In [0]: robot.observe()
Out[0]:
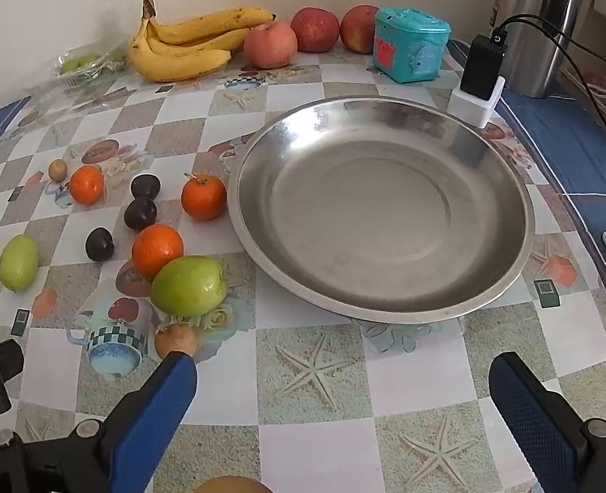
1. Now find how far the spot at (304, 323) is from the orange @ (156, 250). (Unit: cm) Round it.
Around 11cm, point to point.
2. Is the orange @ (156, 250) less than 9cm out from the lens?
no
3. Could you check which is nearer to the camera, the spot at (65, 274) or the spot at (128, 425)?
That's the spot at (128, 425).
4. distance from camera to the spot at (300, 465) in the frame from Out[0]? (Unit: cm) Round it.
Estimated at 17cm.
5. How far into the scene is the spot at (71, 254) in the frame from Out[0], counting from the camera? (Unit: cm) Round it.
26cm or so.
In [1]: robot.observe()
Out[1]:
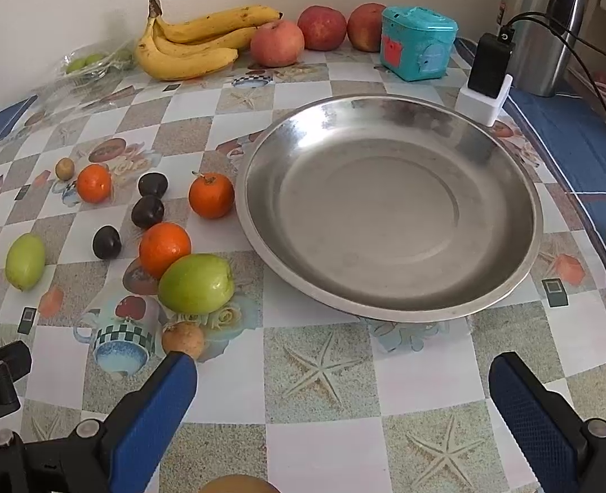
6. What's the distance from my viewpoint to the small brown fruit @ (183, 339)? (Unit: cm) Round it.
That's 19cm.
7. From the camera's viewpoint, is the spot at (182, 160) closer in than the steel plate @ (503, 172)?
no
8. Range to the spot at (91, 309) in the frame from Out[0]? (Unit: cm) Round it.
Approximately 23cm.
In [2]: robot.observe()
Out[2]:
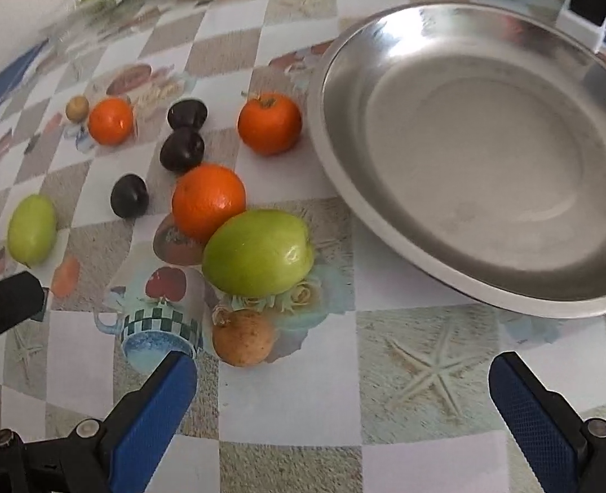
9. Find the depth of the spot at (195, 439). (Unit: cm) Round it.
About 14cm.
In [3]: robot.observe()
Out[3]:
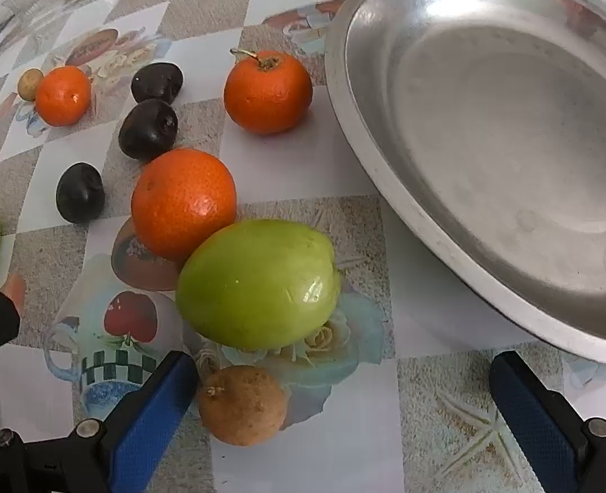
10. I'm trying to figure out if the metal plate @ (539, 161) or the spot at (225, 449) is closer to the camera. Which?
The spot at (225, 449) is the nearer one.
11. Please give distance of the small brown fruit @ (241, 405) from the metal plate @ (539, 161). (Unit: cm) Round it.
Roughly 16cm in a straight line.
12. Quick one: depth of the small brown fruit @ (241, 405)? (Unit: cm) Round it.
Approximately 9cm.
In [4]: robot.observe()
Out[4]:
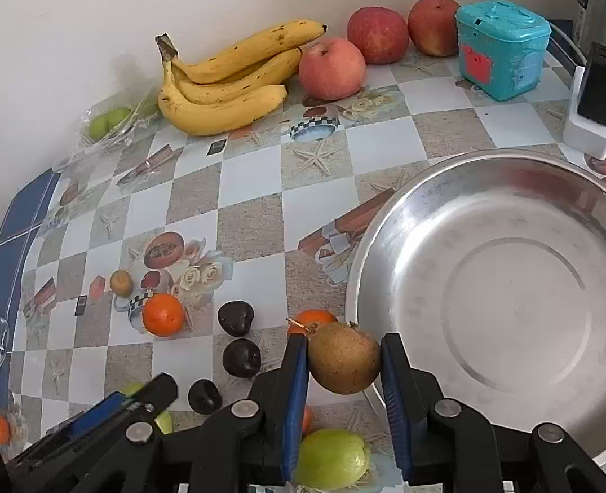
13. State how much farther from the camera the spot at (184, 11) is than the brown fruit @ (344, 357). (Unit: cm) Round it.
About 27cm.
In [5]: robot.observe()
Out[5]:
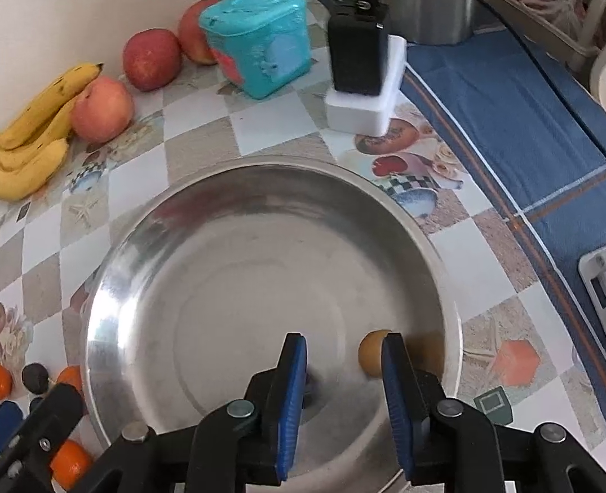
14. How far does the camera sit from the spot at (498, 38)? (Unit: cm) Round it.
About 31cm.
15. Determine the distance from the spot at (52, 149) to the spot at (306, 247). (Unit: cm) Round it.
32cm or so.
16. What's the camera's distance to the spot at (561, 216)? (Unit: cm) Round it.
Approximately 21cm.
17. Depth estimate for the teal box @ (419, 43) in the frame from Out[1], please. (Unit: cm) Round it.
About 35cm from the camera.
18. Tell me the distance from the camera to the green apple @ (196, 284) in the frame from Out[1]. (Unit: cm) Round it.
Estimated at 20cm.
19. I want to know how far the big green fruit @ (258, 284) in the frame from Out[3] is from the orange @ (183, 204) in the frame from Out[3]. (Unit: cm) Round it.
4cm
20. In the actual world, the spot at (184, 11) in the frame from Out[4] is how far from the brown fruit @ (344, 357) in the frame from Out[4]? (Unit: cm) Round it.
Around 49cm.
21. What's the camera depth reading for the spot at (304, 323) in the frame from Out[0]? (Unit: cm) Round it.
Estimated at 22cm.
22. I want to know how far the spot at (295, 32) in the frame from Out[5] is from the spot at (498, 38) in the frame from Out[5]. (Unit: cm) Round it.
Just about 25cm.
